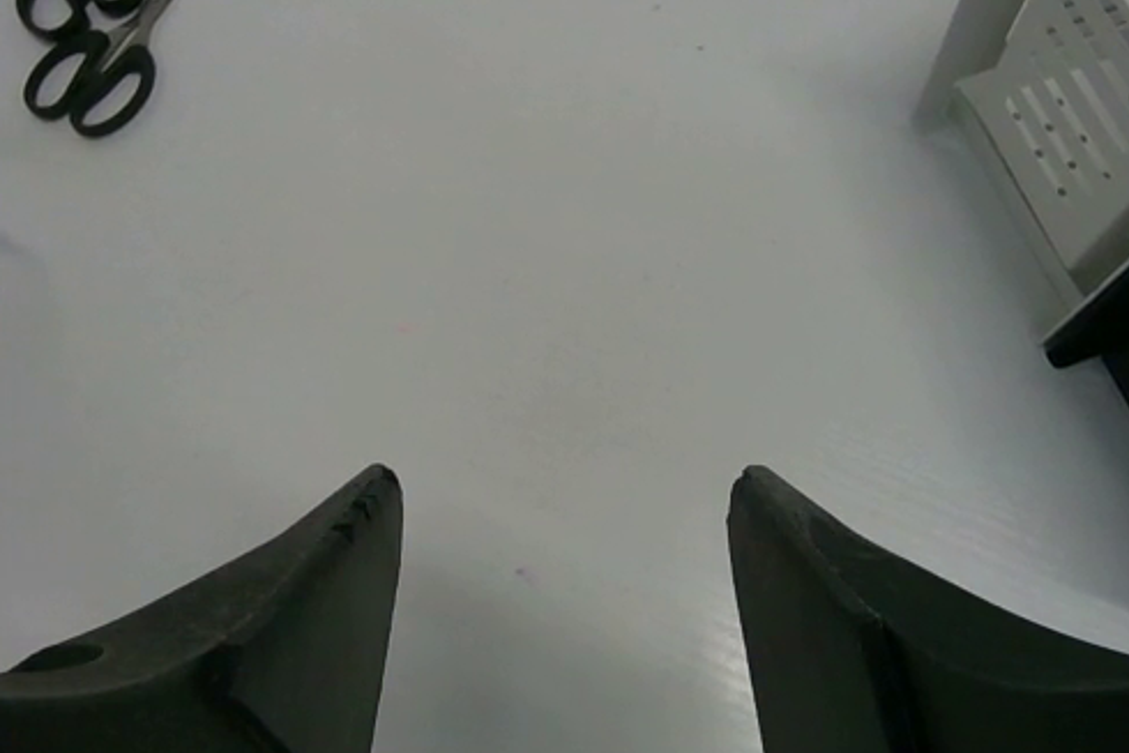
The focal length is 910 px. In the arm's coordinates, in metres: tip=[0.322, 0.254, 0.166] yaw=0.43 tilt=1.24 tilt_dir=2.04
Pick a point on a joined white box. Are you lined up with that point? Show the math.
Joined white box: pixel (1118, 88)
Where the gripper would land if lowered straight down: (629, 615)
Gap right in the image ~ 0.152 m
Gap up in the image ~ 0.133 m
Image right, in the arm's axes = (cos(yaw), sin(yaw)) = (cos(0.43), sin(0.43)) = (0.909, 0.417)
Image up, in the arm's axes = (-sin(yaw), cos(yaw)) = (-0.417, 0.909)
Move = gap right * image right + gap up * image up = 0.152 * (0.909, 0.417) + 0.133 * (-0.417, 0.909) = (0.083, 0.184) m
Target = tip + move = (0.322, 0.254) + (0.083, 0.184) = (0.405, 0.438) m
Distance to move = sqrt(0.083**2 + 0.184**2) = 0.202 m
Lined up (within 0.02 m)? 0.202 >= 0.02, so no
